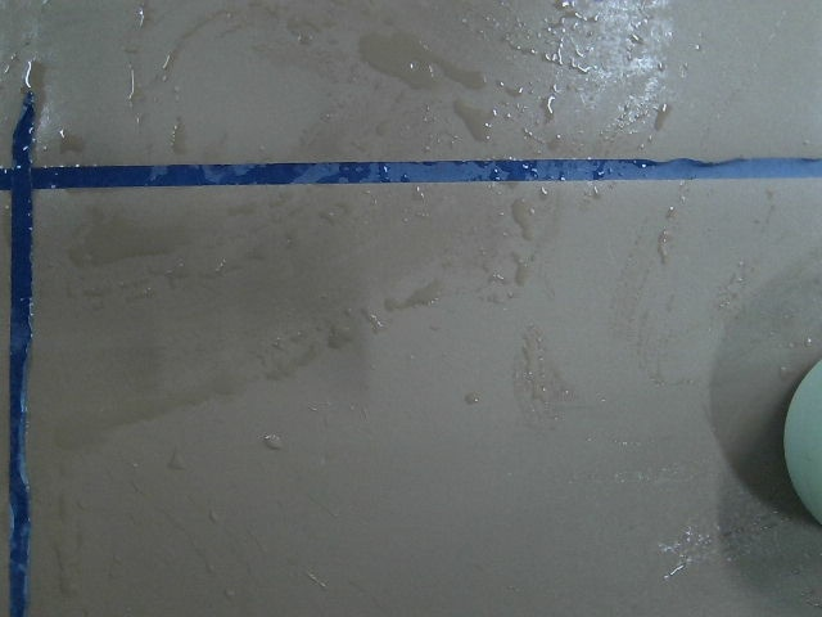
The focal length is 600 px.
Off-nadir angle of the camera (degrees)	3 deg
